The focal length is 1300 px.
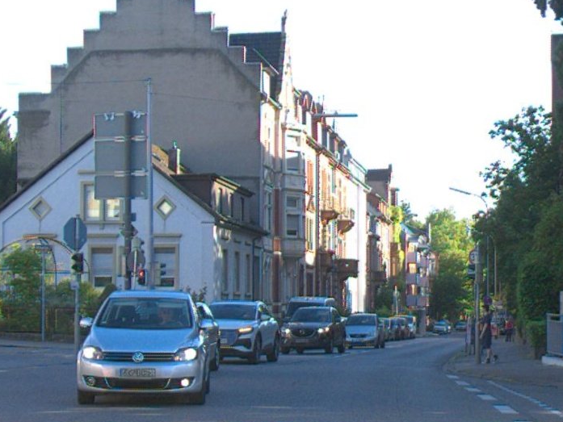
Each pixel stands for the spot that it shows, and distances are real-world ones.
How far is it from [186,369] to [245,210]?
54.3m

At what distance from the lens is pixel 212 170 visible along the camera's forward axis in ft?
248

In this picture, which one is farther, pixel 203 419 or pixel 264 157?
pixel 264 157

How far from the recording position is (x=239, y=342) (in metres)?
33.8

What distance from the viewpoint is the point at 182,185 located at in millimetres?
63775

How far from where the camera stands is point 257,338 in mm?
34028

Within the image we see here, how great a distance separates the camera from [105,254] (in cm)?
6441

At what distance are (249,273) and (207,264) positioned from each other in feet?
28.5

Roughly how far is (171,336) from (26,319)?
3266 cm

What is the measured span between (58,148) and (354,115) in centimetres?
3346

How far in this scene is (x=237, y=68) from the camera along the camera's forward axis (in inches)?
2980

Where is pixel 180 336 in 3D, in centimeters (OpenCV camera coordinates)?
(-139, 168, 1834)

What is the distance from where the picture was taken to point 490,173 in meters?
54.9

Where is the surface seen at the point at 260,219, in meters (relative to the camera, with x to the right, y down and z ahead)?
(-1.15, 0.44, 74.91)

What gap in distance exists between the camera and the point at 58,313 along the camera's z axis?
49.7m

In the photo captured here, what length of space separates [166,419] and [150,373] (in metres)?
2.25

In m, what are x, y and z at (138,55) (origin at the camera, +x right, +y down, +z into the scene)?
(-8.09, -8.48, 76.67)

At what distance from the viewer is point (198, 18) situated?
250ft

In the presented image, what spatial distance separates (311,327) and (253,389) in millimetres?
24469
